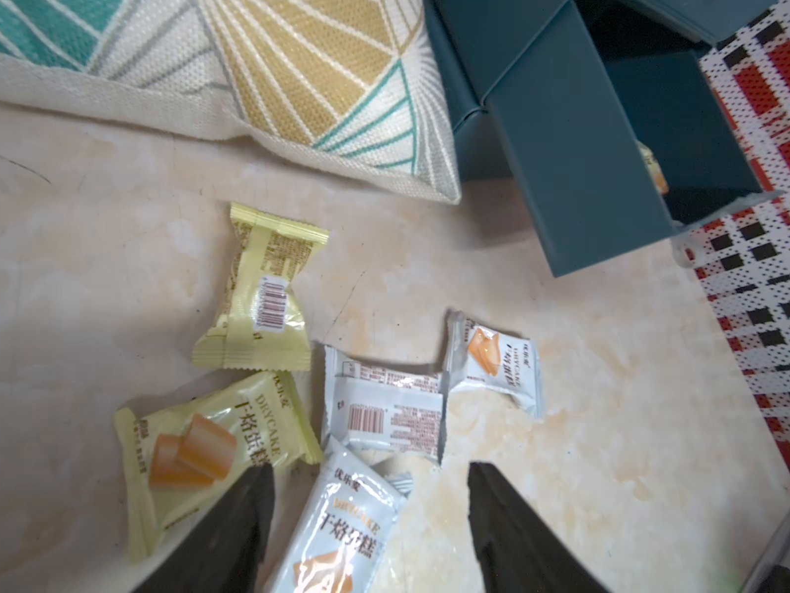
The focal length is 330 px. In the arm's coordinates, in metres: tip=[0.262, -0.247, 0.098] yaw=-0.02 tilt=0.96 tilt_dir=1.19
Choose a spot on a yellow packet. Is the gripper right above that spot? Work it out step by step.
Yellow packet: pixel (256, 336)
Where the gripper would land: (288, 466)
Error right in the picture ≈ -0.026 m
Error up in the picture ≈ 0.054 m
Picture right, in the arm's axes = (cos(yaw), sin(yaw)) = (cos(-0.02), sin(-0.02)) = (1.000, -0.020)
Picture up, in the arm's axes = (-sin(yaw), cos(yaw)) = (0.020, 1.000)
Move = error right · picture right + error up · picture up = -0.026 · (1.000, -0.020) + 0.054 · (0.020, 1.000) = (-0.025, 0.055) m
New position = tip + move = (0.262, -0.247) + (-0.025, 0.055) = (0.237, -0.192) m
Length of the move = √((-0.025)² + 0.055²) = 0.060 m
Lined up (within 0.02 m)? 0.060 ≥ 0.02, so no
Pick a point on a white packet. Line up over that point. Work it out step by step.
White packet: pixel (490, 359)
Where the gripper would land: (288, 466)
Error right in the picture ≈ 0.129 m
Error up in the picture ≈ 0.060 m
Picture right, in the arm's axes = (cos(yaw), sin(yaw)) = (cos(-0.02), sin(-0.02)) = (1.000, -0.020)
Picture up, in the arm's axes = (-sin(yaw), cos(yaw)) = (0.020, 1.000)
Move = error right · picture right + error up · picture up = 0.129 · (1.000, -0.020) + 0.060 · (0.020, 1.000) = (0.130, 0.057) m
New position = tip + move = (0.262, -0.247) + (0.130, 0.057) = (0.392, -0.190) m
Length of the move = √(0.130² + 0.057²) = 0.142 m
Already lined up (within 0.02 m)? 0.142 ≥ 0.02, so no
